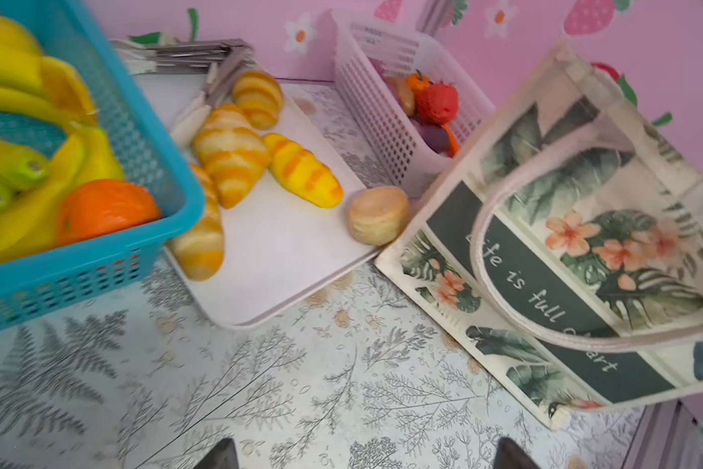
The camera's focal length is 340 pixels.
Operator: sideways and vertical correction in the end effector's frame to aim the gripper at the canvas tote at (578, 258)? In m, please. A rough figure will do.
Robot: Right 0.19 metres; down 0.04 metres.
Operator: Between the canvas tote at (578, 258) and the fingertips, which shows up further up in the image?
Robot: The canvas tote at (578, 258).
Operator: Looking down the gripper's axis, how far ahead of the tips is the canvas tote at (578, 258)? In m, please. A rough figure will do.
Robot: 0.21 metres.
